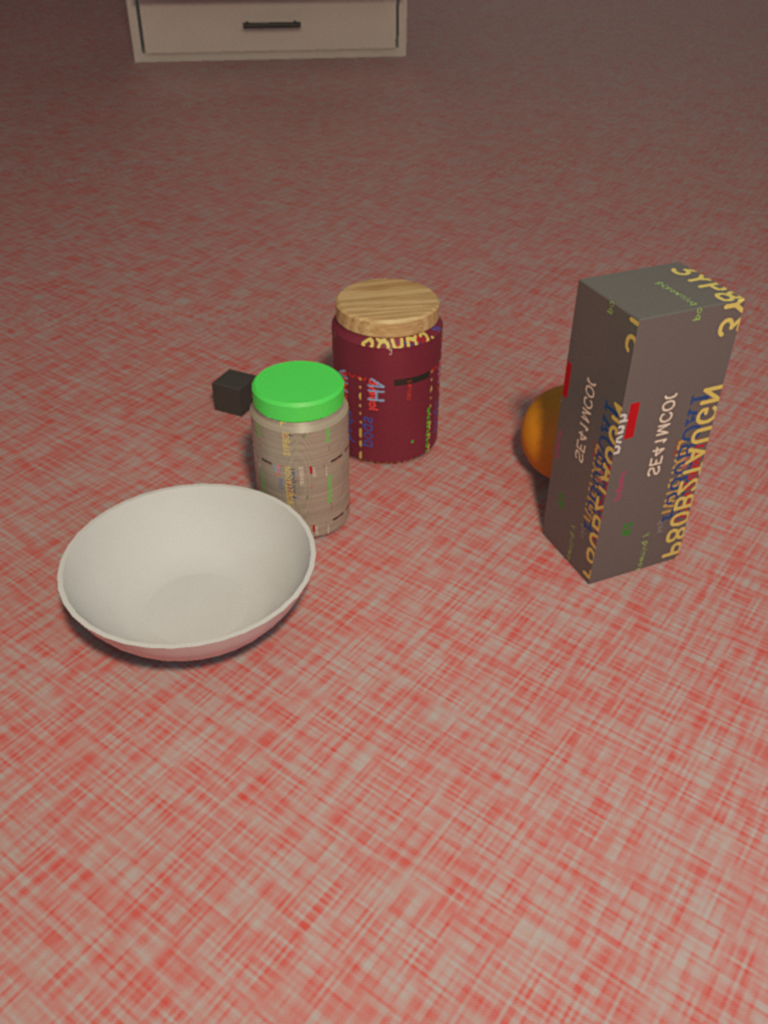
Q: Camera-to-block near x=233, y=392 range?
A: about 31.0 inches
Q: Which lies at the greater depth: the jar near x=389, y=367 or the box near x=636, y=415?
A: the jar
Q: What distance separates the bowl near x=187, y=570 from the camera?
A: about 24.7 inches
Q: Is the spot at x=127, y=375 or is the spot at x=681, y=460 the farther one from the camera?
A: the spot at x=127, y=375
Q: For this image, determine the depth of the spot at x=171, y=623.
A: about 23.1 inches
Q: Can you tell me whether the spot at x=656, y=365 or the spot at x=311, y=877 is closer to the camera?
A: the spot at x=311, y=877
